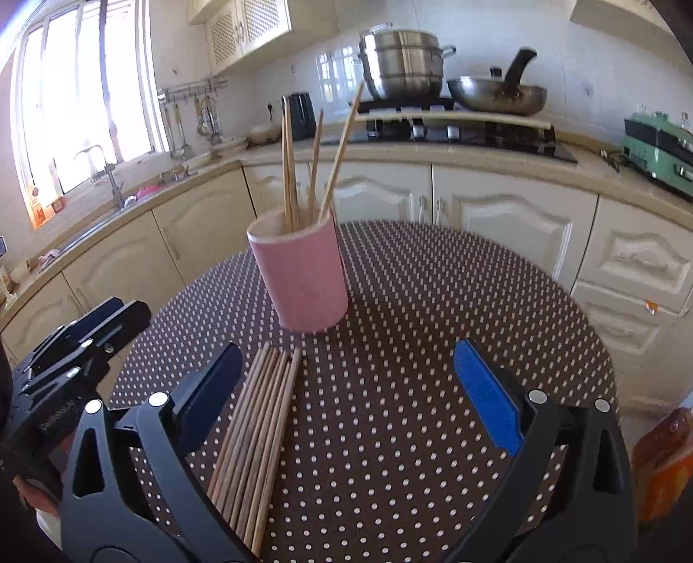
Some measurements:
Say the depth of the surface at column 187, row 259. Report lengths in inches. The distance from the camera to the surface at column 187, row 259 is 36.7 inches.
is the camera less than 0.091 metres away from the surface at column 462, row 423 no
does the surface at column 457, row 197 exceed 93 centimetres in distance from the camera no
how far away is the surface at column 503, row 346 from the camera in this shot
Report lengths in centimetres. From where the picture was taken, the surface at column 503, row 346 is about 21.4 centimetres away.
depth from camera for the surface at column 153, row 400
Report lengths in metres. The range from the camera to the surface at column 153, row 400 is 0.062 metres.
